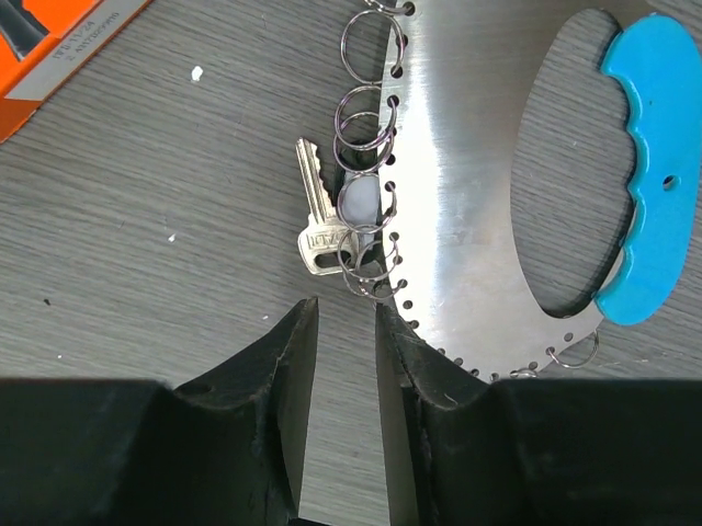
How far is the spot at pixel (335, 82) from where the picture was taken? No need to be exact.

Approximately 15 cm.

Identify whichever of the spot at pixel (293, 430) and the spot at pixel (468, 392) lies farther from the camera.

The spot at pixel (293, 430).

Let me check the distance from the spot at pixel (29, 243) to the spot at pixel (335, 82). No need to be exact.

Approximately 14 cm.

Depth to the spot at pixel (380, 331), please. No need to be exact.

Approximately 12 cm.

